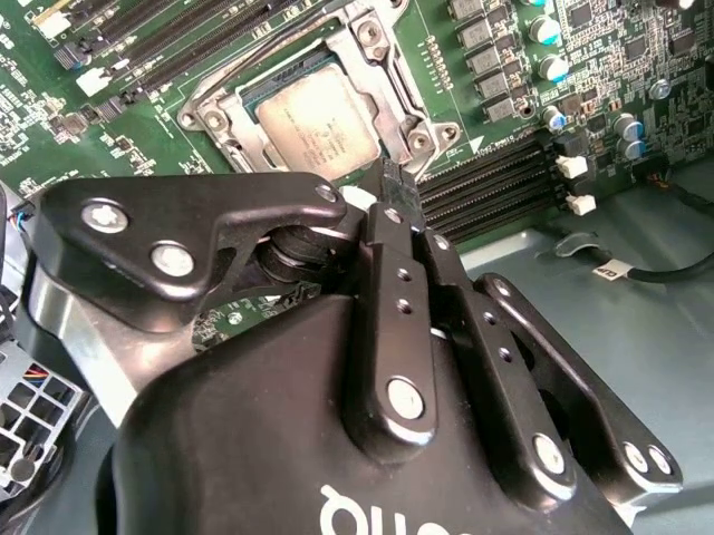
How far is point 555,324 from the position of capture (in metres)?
0.180

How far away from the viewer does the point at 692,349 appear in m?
0.147

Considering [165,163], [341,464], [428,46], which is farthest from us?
[165,163]

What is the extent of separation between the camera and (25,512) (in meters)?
0.238

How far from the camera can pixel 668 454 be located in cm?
9.4

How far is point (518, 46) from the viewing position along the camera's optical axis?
0.170 meters

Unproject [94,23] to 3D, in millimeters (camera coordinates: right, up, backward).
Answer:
(-95, 88, -159)

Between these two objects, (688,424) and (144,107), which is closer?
(688,424)

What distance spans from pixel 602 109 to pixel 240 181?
163mm

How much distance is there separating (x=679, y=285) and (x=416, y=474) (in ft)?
0.498

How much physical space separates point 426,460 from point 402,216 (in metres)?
0.077

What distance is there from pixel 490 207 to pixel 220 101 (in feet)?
0.423

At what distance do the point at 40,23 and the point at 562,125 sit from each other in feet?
0.642

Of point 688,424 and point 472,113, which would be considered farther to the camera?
point 472,113

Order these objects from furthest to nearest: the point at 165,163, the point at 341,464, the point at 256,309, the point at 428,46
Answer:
the point at 256,309 > the point at 165,163 > the point at 428,46 > the point at 341,464

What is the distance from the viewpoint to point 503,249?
22.4 centimetres

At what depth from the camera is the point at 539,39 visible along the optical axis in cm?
16.1

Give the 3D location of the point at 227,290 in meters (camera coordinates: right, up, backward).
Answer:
(-0.029, -0.006, -0.102)

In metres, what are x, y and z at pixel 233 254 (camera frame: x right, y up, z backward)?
(-0.027, 0.002, -0.099)

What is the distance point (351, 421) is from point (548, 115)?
0.165 m

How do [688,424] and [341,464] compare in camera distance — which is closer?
[341,464]

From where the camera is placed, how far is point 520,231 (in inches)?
8.77

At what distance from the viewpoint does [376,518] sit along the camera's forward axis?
5.7 centimetres
